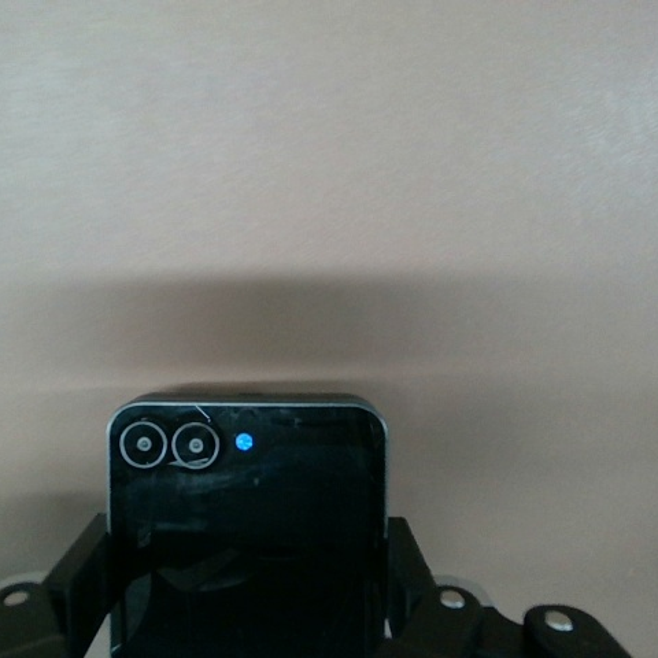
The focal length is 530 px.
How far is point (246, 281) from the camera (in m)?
0.169
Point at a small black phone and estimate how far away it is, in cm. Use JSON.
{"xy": [250, 496], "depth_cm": 13.2}
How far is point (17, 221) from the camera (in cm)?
15.7
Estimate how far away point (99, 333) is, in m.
0.167
